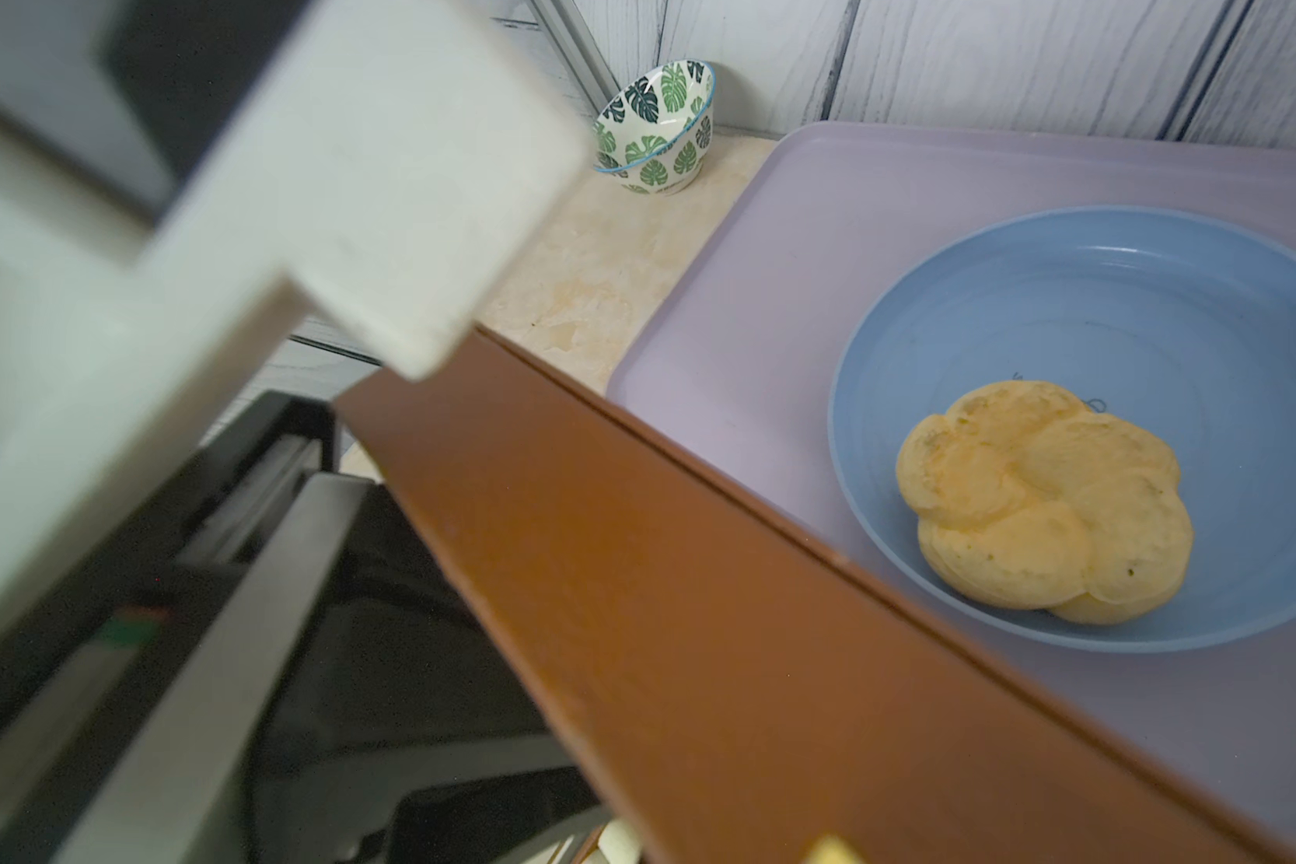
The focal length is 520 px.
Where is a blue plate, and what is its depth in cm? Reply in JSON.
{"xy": [1206, 337], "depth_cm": 22.5}
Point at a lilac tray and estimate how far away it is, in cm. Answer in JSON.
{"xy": [1283, 713], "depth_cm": 17.0}
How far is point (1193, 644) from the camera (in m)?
0.165
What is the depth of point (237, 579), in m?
0.065
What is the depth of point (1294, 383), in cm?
20.4
